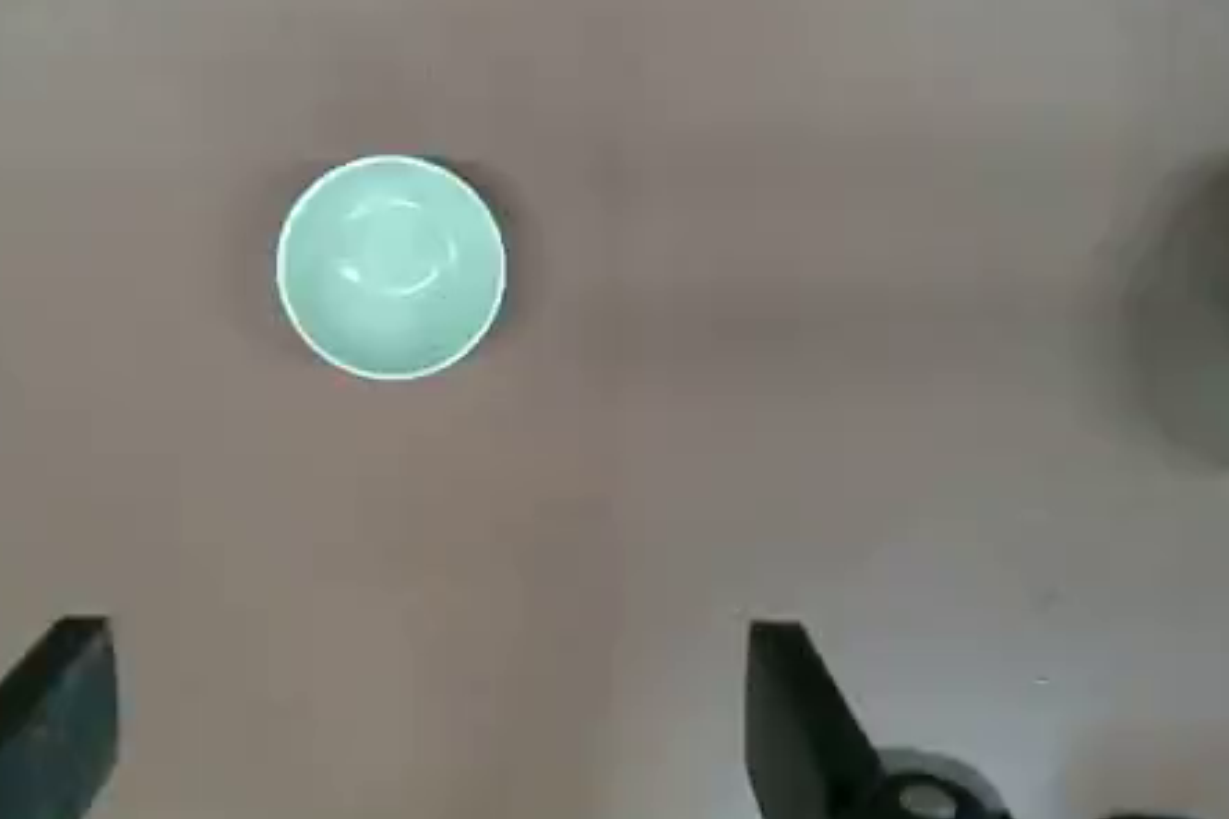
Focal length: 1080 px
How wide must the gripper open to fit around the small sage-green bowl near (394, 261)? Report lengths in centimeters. 12.5 cm, roughly.
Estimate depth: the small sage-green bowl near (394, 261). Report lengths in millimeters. Roughly 599 mm from the viewpoint.
